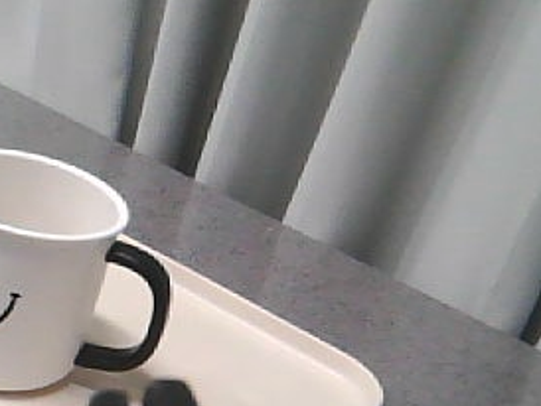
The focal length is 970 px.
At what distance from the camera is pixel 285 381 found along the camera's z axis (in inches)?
20.85

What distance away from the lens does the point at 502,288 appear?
27.07 inches

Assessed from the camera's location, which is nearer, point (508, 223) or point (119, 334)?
point (119, 334)

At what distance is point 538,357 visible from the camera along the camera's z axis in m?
0.67

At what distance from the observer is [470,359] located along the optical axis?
63.4 centimetres

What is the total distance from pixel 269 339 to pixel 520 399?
0.16m

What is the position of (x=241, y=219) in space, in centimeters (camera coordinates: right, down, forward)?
(-2.1, 1.3, 73.2)

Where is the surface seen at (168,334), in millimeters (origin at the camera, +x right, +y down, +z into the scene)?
(-56, 73, 536)

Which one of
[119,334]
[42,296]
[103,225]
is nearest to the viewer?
[42,296]

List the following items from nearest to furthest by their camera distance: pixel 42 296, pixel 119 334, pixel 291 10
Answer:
pixel 42 296 → pixel 119 334 → pixel 291 10

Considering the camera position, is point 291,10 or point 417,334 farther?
point 291,10

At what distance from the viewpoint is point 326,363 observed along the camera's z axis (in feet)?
1.82

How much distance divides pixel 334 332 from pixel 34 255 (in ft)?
0.84

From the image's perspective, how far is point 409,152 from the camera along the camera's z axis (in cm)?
73.1

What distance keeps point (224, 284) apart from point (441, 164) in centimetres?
19.6

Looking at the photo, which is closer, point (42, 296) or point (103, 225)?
point (42, 296)

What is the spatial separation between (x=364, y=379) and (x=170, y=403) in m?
0.45

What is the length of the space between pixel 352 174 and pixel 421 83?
0.08 metres

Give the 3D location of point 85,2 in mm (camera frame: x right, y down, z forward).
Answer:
(-151, -165, 787)

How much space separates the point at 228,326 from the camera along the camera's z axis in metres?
0.57

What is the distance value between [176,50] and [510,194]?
0.903 feet

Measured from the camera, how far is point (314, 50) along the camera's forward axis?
753 mm

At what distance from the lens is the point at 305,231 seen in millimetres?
754
